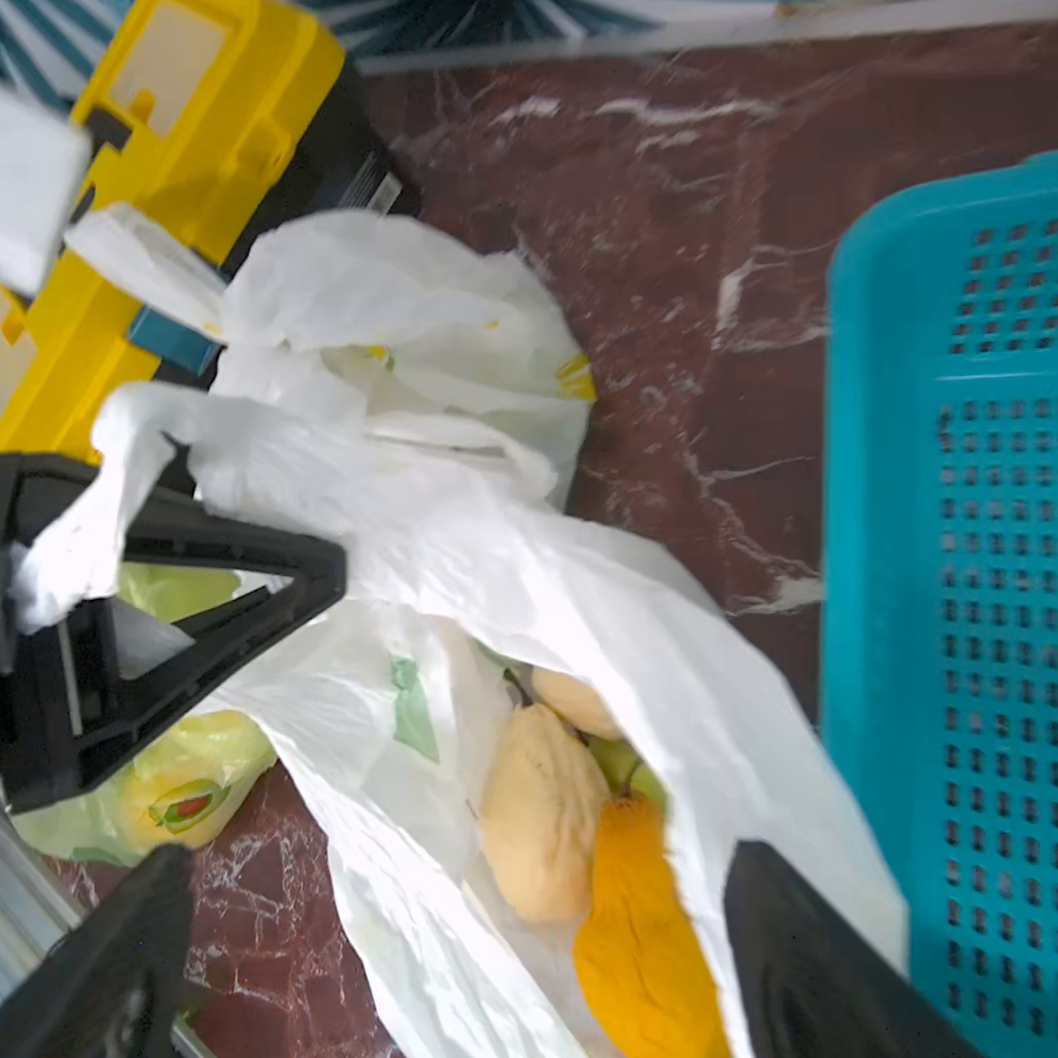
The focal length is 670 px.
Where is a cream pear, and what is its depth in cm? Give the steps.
Pixel: (539, 826)
Endpoints: (482, 805), (598, 825)
Apparent span = √((598 − 482)² + (825 − 805)²) = 118 px
Real span ≈ 4.6 cm
Depth = focal length × real span / apparent span = 670 × 4.6 / 118 = 26.1 cm
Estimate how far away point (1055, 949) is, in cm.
27.3
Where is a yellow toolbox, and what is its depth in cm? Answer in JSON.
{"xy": [179, 169], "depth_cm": 39.0}
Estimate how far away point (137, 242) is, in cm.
33.8
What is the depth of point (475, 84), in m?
0.53
